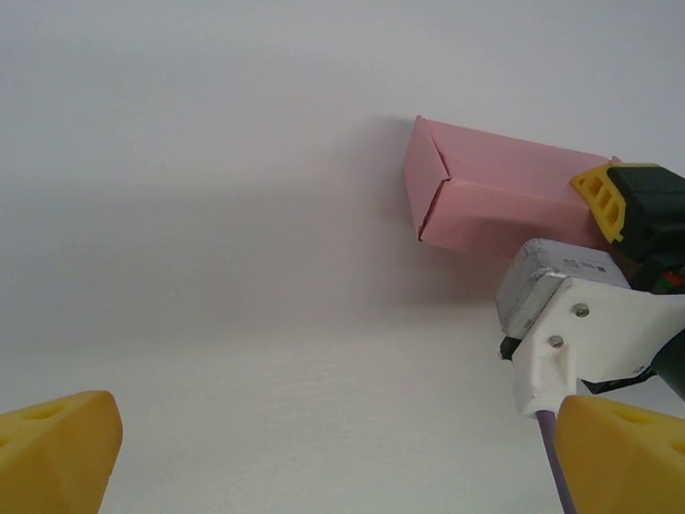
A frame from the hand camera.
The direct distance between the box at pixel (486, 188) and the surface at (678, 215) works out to 0.09 meters.
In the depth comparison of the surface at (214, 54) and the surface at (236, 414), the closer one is the surface at (236, 414).
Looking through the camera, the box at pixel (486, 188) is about 0.23 meters away.
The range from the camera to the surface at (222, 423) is 0.24 meters.
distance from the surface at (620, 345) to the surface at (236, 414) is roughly 0.19 meters
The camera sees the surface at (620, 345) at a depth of 0.19 meters.
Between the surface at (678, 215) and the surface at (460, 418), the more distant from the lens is the surface at (460, 418).
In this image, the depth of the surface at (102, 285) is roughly 0.24 meters.
